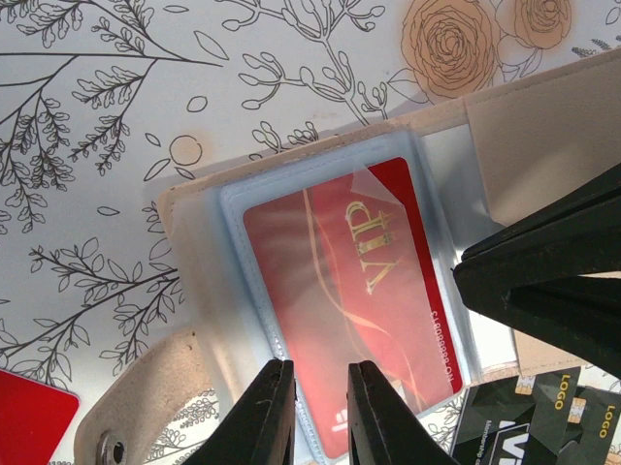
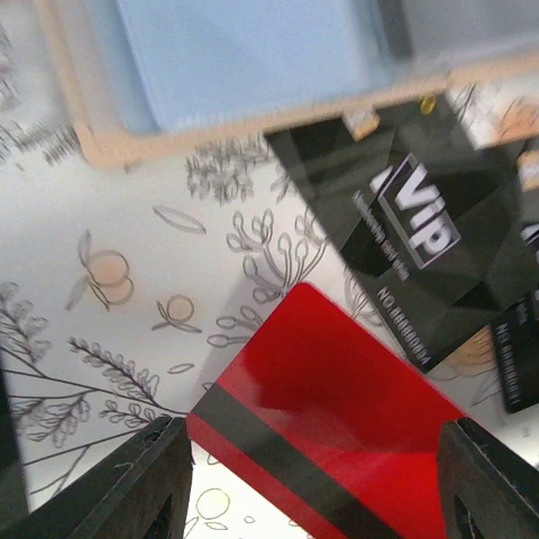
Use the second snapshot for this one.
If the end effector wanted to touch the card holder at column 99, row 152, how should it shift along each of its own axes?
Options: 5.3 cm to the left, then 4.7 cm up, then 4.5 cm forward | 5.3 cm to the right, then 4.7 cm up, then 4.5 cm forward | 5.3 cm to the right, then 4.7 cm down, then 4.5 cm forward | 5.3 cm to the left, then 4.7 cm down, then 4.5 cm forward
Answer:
5.3 cm to the left, then 4.7 cm up, then 4.5 cm forward
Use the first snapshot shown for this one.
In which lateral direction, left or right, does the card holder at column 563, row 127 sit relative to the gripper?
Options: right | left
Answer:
right
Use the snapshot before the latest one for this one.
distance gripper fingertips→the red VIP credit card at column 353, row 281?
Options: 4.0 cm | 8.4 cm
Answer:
4.0 cm
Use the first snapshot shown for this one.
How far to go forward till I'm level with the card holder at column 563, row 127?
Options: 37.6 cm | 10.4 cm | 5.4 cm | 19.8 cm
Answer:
5.4 cm
